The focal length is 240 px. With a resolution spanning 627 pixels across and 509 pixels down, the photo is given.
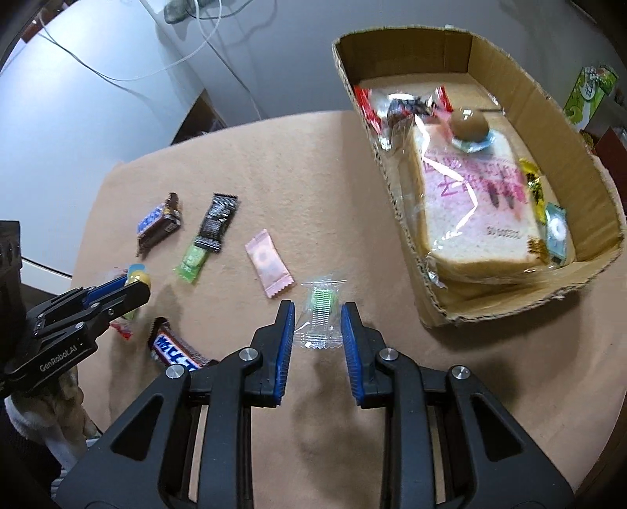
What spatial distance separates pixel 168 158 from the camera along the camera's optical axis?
10.21 inches

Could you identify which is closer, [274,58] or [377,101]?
[377,101]

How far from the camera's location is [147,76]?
36.1 cm

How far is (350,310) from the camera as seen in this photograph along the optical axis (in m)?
0.111

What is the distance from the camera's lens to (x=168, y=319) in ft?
0.603

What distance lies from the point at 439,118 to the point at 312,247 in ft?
0.433

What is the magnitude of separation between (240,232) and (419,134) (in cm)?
15.4

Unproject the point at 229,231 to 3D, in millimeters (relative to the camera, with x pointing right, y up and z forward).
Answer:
(-72, 13, 194)

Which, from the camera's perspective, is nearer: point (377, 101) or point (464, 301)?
point (464, 301)

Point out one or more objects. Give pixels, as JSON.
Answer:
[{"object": "cardboard box", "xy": [411, 235]}, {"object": "clear-wrapped green candy", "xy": [319, 313]}]

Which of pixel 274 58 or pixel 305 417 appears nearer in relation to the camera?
pixel 305 417

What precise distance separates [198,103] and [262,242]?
2.289ft

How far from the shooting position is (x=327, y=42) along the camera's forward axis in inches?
16.26

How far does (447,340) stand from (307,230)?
124 mm

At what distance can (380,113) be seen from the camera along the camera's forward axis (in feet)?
0.537

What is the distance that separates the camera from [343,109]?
24.27 inches

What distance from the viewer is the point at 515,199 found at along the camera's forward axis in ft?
0.341

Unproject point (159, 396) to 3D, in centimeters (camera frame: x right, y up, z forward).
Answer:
(-4.7, -4.5, 5.1)
